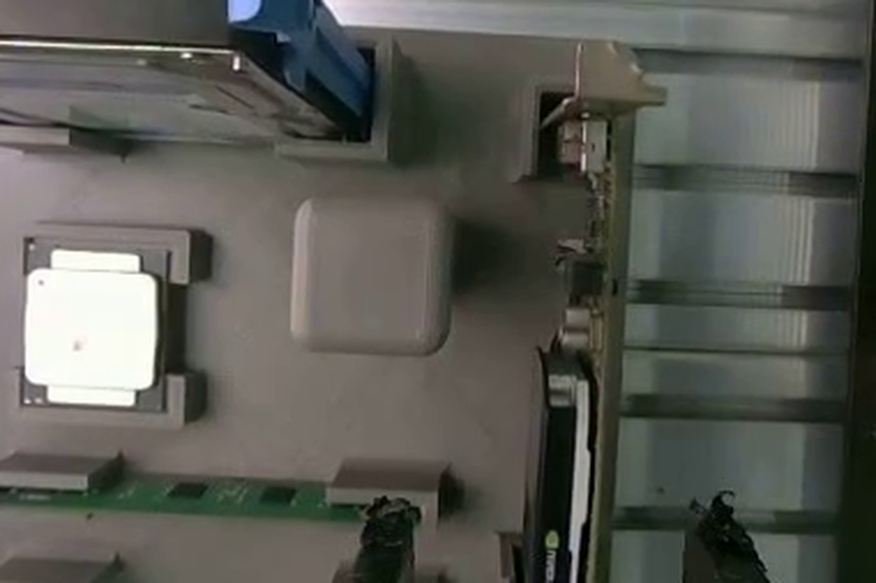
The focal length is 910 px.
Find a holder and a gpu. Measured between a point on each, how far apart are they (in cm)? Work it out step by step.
Holder: at (369, 275), depth ≈ 16.6 cm
Gpu: at (563, 496), depth ≈ 23.4 cm
Difference in the image plane ≈ 7.0 cm
Depth difference = 23.4 − 16.6 = 6.8 cm
Distance = √(difference in the image plane² + depth difference²) = √(7.0² + 6.8²) = 9.8 cm
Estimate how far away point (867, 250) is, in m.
0.30
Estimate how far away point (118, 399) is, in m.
0.29
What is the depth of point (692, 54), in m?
0.31
